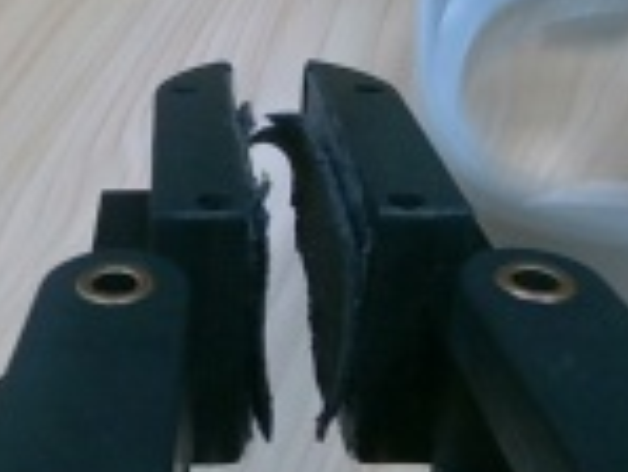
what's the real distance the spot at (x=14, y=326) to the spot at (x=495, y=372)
0.20 m

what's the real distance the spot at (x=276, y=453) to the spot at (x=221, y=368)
0.14 m

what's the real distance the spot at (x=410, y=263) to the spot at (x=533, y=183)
0.17 m

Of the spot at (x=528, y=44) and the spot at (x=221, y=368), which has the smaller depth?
the spot at (x=221, y=368)

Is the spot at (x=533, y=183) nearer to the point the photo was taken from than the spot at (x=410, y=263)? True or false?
false

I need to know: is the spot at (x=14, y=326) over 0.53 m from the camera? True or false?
false

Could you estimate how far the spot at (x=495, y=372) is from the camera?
0.07 m

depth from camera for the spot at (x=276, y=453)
0.22 m

